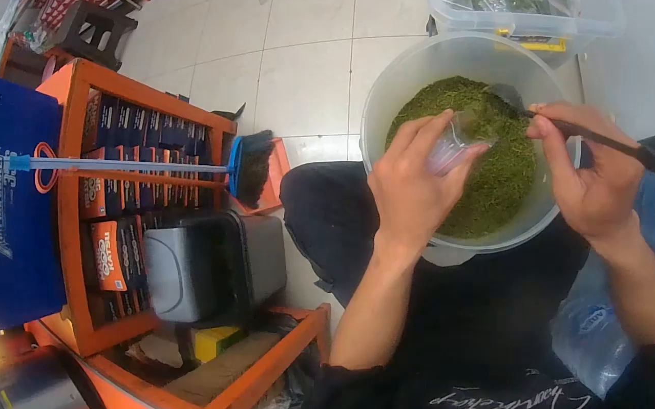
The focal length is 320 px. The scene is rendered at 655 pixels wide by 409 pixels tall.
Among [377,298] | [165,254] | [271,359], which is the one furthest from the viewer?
[165,254]

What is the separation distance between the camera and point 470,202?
0.431 meters

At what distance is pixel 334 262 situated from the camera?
54.8 centimetres

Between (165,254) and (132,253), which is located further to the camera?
(165,254)

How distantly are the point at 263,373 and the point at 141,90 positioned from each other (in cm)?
82.4

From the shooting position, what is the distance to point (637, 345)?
7.76 inches

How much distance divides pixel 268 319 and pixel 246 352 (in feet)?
0.543

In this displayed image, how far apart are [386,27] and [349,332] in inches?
44.69

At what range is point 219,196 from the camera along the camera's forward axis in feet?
3.723

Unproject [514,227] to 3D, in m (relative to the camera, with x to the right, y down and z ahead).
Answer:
(0.276, 0.038, 0.410)

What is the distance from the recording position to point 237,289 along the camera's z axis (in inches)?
37.25

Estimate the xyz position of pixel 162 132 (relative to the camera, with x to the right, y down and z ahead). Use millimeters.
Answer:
(-550, -218, 906)

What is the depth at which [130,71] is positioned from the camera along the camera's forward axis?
5.073ft

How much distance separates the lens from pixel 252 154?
1180mm

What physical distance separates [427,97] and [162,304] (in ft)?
2.719

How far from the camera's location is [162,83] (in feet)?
4.678

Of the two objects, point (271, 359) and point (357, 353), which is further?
point (271, 359)

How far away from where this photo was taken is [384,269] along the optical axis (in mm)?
319

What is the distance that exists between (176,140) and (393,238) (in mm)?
909

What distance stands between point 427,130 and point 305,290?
0.924m

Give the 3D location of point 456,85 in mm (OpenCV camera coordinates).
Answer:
(214, -204, 473)

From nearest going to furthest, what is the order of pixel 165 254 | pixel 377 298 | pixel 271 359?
pixel 377 298, pixel 271 359, pixel 165 254
